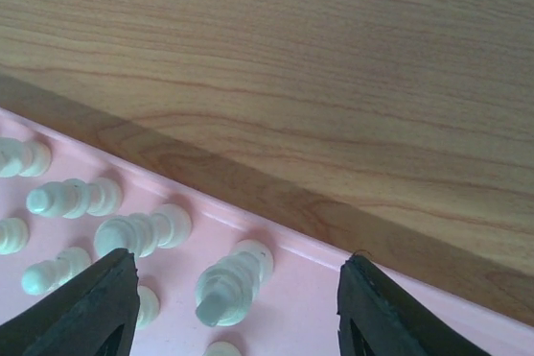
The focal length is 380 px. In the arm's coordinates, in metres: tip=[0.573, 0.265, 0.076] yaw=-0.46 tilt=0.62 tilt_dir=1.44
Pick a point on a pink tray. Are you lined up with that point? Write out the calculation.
Pink tray: pixel (287, 333)
Spot straight below the gripper: (256, 259)
Gap right in the image ≈ 0.005 m
Gap up in the image ≈ -0.033 m
Image right, in the arm's axes = (cos(yaw), sin(yaw)) = (cos(-0.46), sin(-0.46)) = (0.896, -0.444)
Image up, in the arm's axes = (-sin(yaw), cos(yaw)) = (0.444, 0.896)
Move = gap right * image right + gap up * image up = 0.005 * (0.896, -0.444) + (-0.033) * (0.444, 0.896) = (-0.010, -0.032) m
Target = tip + move = (0.573, 0.265) + (-0.010, -0.032) = (0.563, 0.233) m
Length of the move = sqrt((-0.010)^2 + (-0.032)^2) = 0.034 m
Lined up (within 0.02 m)? 0.034 >= 0.02, so no
